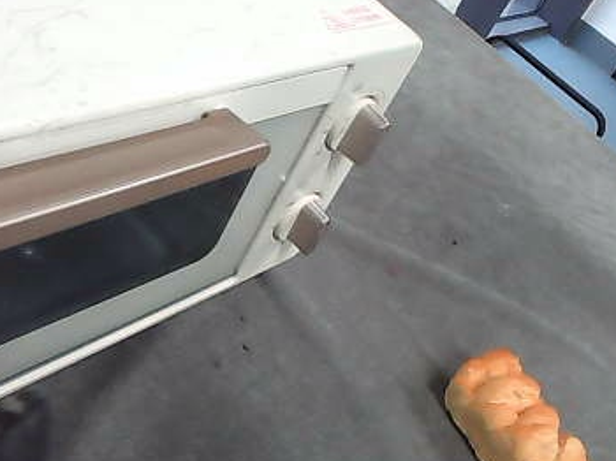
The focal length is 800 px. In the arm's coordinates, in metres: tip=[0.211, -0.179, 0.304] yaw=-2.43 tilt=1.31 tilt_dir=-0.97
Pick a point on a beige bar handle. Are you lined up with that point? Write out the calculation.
Beige bar handle: at (80, 185)
Spot straight below the gripper: below the picture
Error right in the picture ≈ -0.062 m
Error up in the picture ≈ 0.132 m
Picture right, in the arm's axes = (cos(yaw), sin(yaw)) = (cos(-2.43), sin(-2.43)) = (-0.757, -0.653)
Picture up, in the arm's axes = (-sin(yaw), cos(yaw)) = (0.653, -0.757)
Move = error right × picture right + error up × picture up = -0.062 × (-0.757, -0.653) + 0.132 × (0.653, -0.757) = (0.133, -0.059) m
Goal = tip + move = (0.211, -0.179) + (0.133, -0.059) = (0.344, -0.238) m
Length of the move = √(0.133² + (-0.059)²) = 0.145 m
Lined up (within 0.02 m)? 0.145 ≥ 0.02, so no
